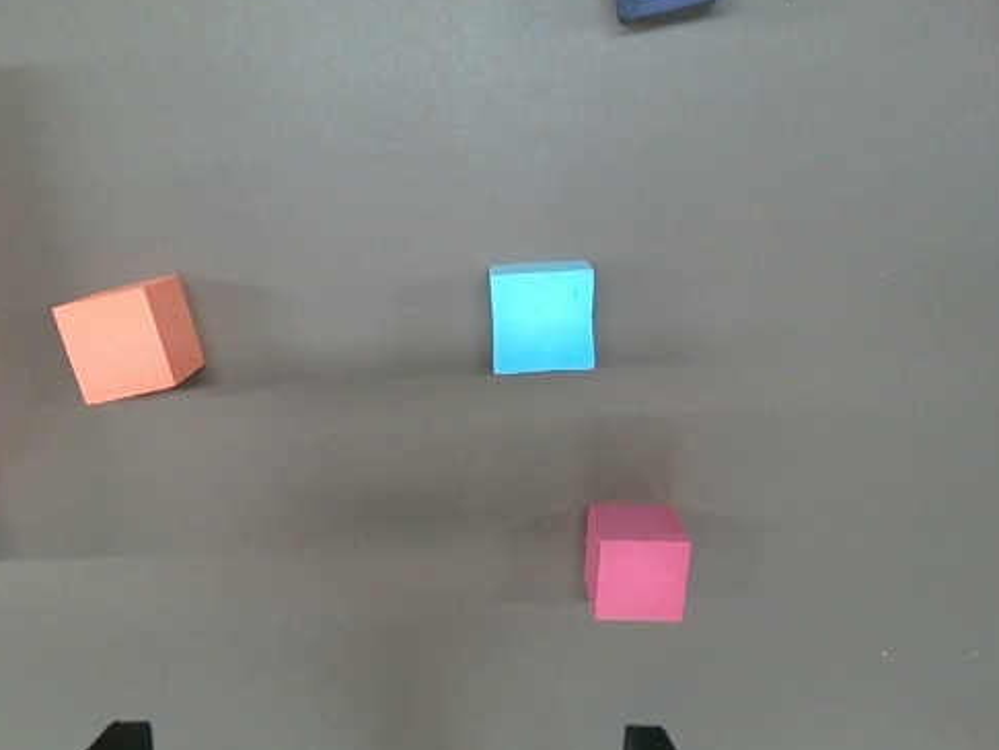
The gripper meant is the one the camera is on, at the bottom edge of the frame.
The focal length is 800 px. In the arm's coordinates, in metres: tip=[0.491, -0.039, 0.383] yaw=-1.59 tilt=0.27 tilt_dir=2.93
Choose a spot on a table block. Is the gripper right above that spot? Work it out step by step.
Table block: at (543, 329)
Spot straight below the gripper: (455, 332)
Gap right in the image ≈ 0.054 m
Gap up in the image ≈ 0.014 m
Image right, in the arm's axes = (cos(yaw), sin(yaw)) = (cos(-1.59), sin(-1.59)) = (-0.019, -1.000)
Image up, in the arm's axes = (-sin(yaw), cos(yaw)) = (1.000, -0.019)
Move = gap right * image right + gap up * image up = 0.054 * (-0.019, -1.000) + 0.014 * (1.000, -0.019) = (0.013, -0.054) m
Target = tip + move = (0.491, -0.039) + (0.013, -0.054) = (0.504, -0.093) m
Length of the move = sqrt(0.013^2 + (-0.054)^2) = 0.056 m
Lined up (within 0.02 m)? 0.056 >= 0.02, so no
